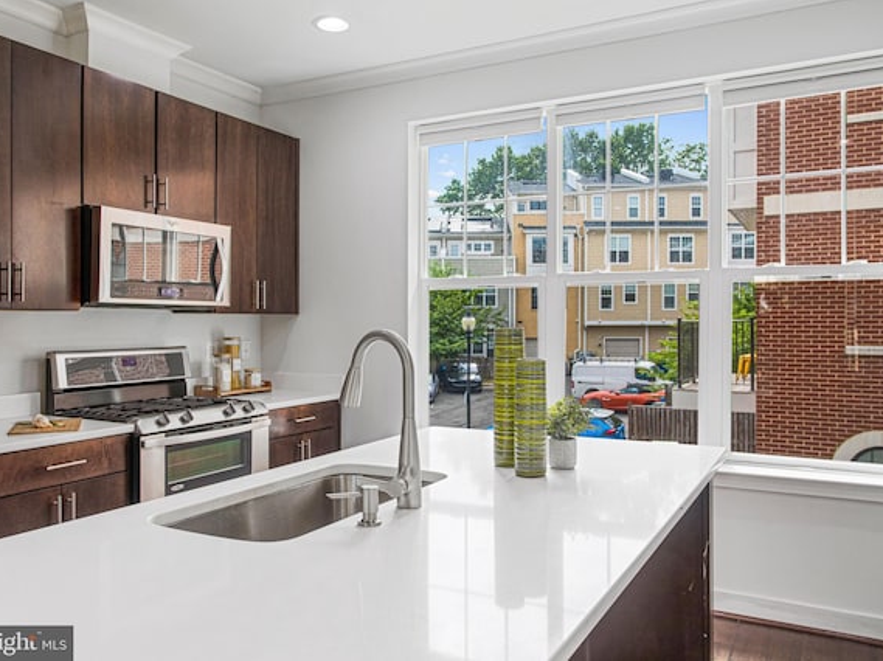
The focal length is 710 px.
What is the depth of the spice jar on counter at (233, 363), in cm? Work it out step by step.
Opposite edges: (230, 335), (233, 390)
Physical span ≈ 31.7 cm
Span in pixels = √((233 - 230)² + (390 - 335)²) = 55 px
Depth = focal length · physical span / span in pixels = 710 · 31.7 / 55 = 409.2 cm
